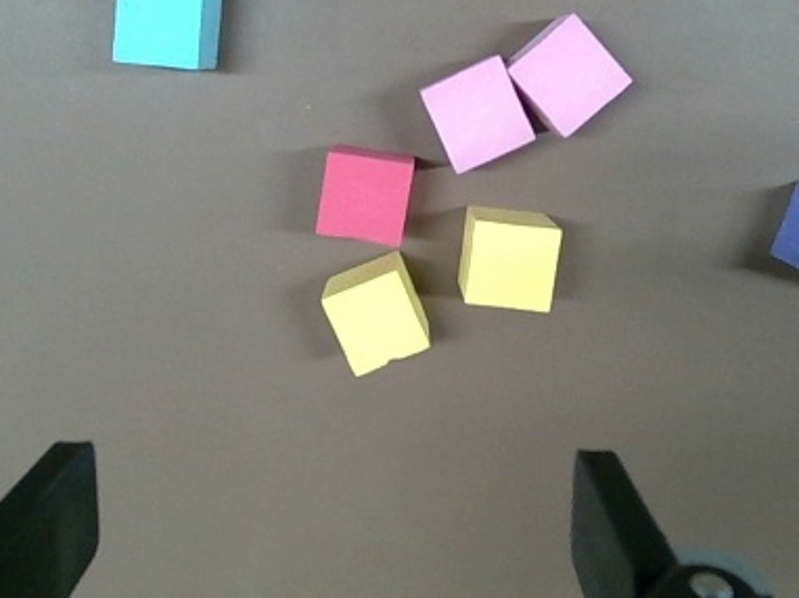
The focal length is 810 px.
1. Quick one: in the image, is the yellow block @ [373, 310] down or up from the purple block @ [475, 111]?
down
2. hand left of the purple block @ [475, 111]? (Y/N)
Y.
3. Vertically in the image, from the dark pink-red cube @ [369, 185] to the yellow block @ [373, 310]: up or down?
down
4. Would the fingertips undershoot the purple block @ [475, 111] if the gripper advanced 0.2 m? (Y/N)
Y.
